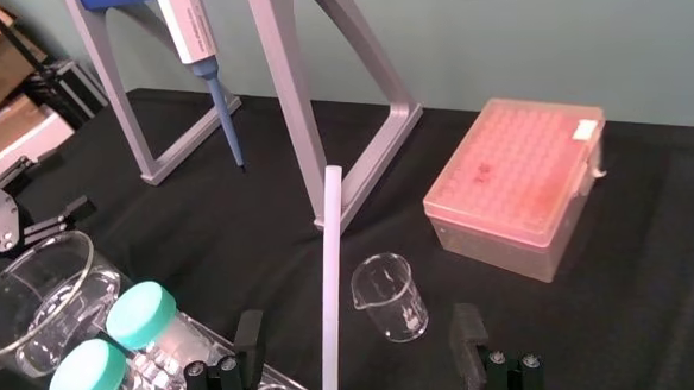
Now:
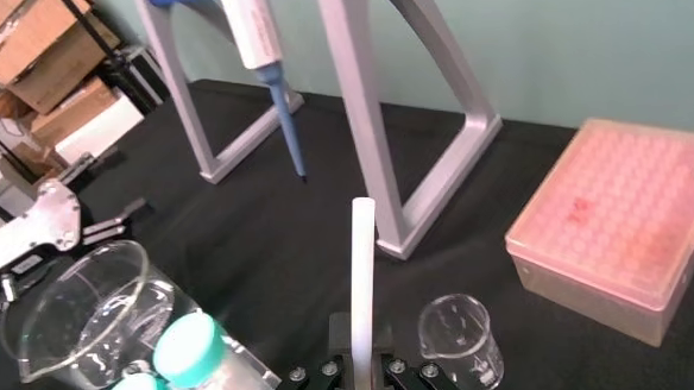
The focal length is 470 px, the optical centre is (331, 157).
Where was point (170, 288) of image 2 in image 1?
[117, 277]
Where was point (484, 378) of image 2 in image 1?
[410, 324]
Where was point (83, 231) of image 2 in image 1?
[23, 231]
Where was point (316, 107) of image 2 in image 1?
[254, 110]
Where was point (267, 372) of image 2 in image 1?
[216, 343]
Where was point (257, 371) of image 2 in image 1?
[207, 339]
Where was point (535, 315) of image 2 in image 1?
[453, 270]
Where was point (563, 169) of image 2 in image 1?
[470, 141]
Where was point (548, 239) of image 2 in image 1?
[458, 199]
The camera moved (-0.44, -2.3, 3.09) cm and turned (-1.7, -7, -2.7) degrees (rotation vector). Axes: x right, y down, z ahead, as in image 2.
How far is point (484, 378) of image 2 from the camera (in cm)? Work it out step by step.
Same point in image 1: (410, 324)
Lens distortion: small
Corrected for the turn = (410, 324) rotated by (1.7, 7, 2.7) degrees = (462, 318)
Disparity in y = 318 − 378 = -60 px
Pixels from centre = 318 − 157 = 161 px
Depth = (focal length × move down − pixels from centre × move ahead) ÷ disparity = (470 × (-2.3) − 161 × 3.09) ÷ (-60) = (-1081 − 497.49) ÷ (-60) = -1578.49 ÷ (-60) = 26.3 cm
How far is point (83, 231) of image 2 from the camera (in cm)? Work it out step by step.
Same point in image 1: (23, 231)
Lens distortion: small
Corrected for the turn = (23, 231) rotated by (1.7, 7, 2.7) degrees = (98, 200)
Disparity in y = 200 − 231 = -31 px
Pixels from centre = 200 − 157 = 43 px
Depth = (focal length × move down − pixels from centre × move ahead) ÷ disparity = (470 × (-2.3) − 43 × 3.09) ÷ (-31) = (-1081 − 132.87) ÷ (-31) = -1213.87 ÷ (-31) = 39.2 cm
